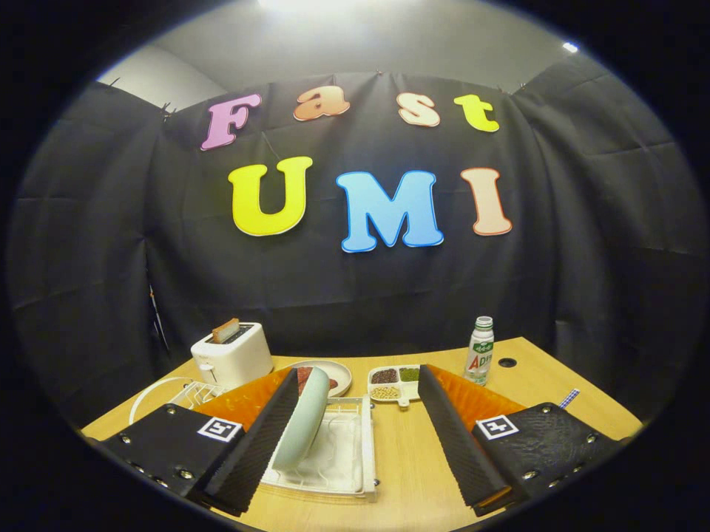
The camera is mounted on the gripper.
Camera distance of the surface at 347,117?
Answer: 0.772 m
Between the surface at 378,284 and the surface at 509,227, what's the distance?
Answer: 0.583 m
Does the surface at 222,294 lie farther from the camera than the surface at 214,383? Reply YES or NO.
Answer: YES
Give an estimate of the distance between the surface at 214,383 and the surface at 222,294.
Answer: 0.427 m
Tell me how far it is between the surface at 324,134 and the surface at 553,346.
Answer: 1.354 m
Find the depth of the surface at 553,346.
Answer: 0.719 m
